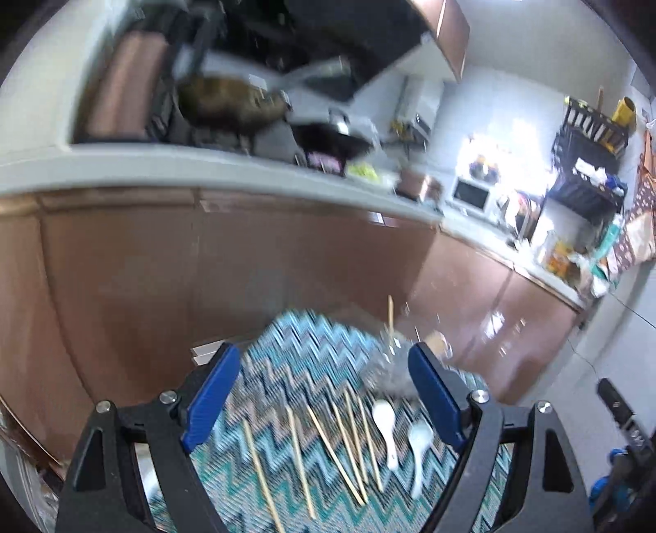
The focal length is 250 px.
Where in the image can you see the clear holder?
(385, 369)

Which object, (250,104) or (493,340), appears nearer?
(250,104)

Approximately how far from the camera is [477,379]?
56.9 cm

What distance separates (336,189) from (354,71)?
2.504 feet

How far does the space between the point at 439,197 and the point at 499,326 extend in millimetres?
961

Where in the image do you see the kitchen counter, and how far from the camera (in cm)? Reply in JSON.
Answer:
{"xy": [204, 172], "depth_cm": 31.2}

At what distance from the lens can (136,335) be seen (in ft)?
1.121

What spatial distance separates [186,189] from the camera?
0.309m

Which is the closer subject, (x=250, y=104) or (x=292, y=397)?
(x=292, y=397)

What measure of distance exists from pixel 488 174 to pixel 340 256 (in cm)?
143.6

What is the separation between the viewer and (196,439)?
64 millimetres

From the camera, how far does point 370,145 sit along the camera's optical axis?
2.587ft

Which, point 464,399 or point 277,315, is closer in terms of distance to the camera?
point 464,399

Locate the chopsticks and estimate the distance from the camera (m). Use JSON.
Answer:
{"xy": [348, 443], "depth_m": 0.337}

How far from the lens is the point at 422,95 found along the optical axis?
1232mm

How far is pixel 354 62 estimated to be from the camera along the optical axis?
0.760m

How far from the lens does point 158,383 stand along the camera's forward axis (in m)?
0.416

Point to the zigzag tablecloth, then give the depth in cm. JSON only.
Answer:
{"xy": [286, 349], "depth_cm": 51.0}

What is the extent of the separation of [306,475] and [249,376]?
7.99 inches

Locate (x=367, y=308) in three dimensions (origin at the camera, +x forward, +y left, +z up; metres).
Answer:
(1.010, -0.174, -0.134)

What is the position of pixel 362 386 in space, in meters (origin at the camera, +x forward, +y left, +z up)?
(0.471, -0.076, -0.225)
